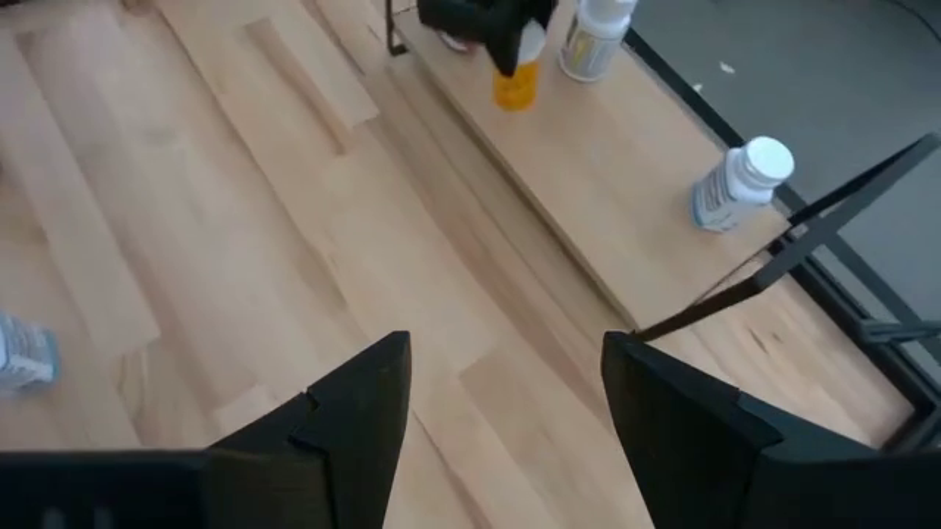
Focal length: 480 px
> Would the fingertips overshoot the level of the white-capped white bottle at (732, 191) were the gripper moved 6.6 in forward along its axis?
a) Yes
b) No
b
> Is a 8 in forward movement of the gripper going to overshoot the white cap at (769, 159) with the fingertips?
a) Yes
b) No
b
> State whether the fingertips appear to the right or left of the white cap at (769, 159) in the image.
a) left
b) right
a
